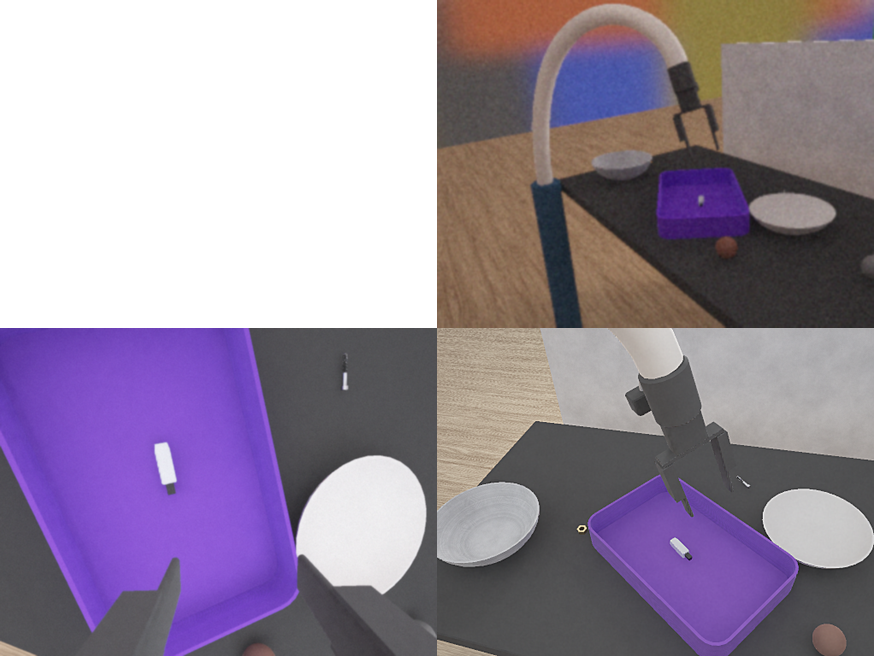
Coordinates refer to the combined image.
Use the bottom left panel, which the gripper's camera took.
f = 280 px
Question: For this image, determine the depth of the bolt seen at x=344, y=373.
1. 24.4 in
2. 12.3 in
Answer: 2. 12.3 in

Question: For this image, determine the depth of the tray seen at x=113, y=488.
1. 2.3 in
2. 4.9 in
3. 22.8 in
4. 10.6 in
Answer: 4. 10.6 in

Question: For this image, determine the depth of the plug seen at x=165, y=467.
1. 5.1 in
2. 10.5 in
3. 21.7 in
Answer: 2. 10.5 in

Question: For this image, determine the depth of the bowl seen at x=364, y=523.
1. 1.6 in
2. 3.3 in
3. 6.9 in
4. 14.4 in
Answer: 4. 14.4 in

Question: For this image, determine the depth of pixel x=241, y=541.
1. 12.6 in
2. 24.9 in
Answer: 1. 12.6 in

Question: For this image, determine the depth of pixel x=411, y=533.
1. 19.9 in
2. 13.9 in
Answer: 2. 13.9 in

